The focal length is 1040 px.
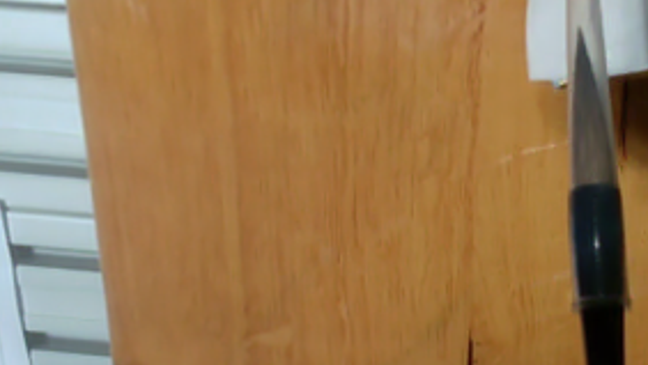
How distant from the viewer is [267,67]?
16.87 inches

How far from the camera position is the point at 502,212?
0.43m

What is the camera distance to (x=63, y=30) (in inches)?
17.54

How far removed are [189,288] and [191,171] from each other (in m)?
0.06

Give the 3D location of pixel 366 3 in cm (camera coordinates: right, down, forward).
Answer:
(1.7, -6.9, 41.0)

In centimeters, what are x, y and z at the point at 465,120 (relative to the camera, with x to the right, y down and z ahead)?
(5.7, -2.5, 41.9)

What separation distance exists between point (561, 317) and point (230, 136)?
161 mm

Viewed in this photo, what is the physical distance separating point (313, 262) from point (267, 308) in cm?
3.3

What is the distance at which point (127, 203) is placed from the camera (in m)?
0.47

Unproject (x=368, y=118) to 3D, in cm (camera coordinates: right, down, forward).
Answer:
(1.8, -2.6, 42.7)

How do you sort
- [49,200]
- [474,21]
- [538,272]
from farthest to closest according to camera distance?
[49,200], [538,272], [474,21]

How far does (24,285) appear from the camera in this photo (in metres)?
0.50

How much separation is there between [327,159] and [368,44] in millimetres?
52

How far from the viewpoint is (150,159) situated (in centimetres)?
45.6

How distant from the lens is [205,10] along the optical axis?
0.43m

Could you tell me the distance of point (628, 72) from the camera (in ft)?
1.13

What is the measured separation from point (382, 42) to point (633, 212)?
0.405 ft

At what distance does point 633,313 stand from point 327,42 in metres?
0.17

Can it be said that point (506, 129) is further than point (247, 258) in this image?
No

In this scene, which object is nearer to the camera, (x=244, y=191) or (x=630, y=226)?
(x=630, y=226)

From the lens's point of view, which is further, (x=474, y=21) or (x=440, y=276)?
(x=440, y=276)

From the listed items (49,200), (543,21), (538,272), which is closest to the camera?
(543,21)

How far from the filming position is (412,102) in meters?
0.42
